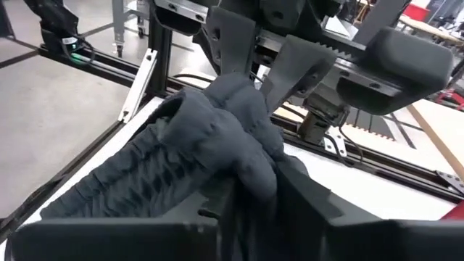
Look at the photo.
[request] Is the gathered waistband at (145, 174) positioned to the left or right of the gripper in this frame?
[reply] Left.
